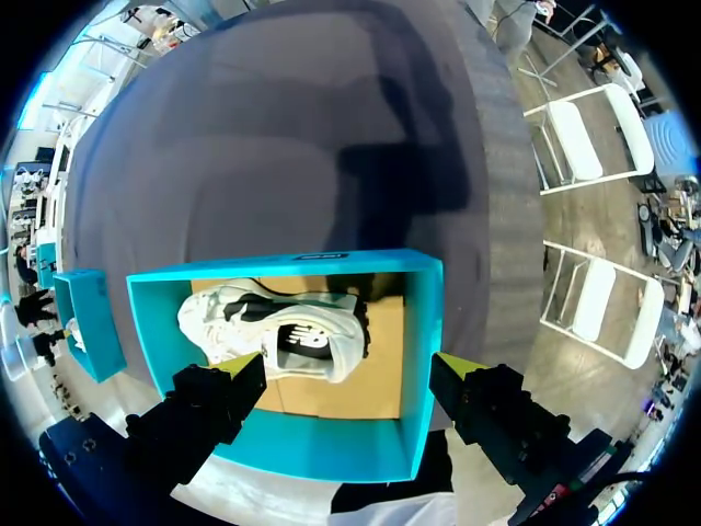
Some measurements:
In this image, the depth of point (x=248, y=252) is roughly 0.326 m.
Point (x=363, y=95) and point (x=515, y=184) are 0.276 m apart.
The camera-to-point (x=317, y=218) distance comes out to 0.312 m.
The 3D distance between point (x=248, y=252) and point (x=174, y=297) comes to 0.152 m.
